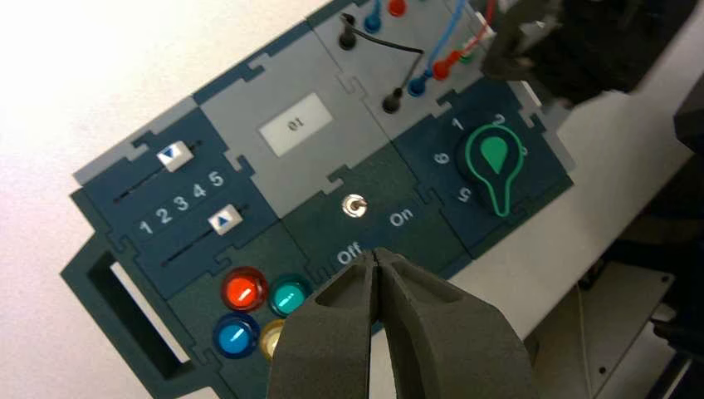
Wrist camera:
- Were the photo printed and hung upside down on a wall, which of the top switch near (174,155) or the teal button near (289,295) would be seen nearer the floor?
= the top switch
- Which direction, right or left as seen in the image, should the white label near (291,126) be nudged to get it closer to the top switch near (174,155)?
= left
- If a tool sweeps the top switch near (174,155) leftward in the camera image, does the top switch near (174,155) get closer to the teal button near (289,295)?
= no
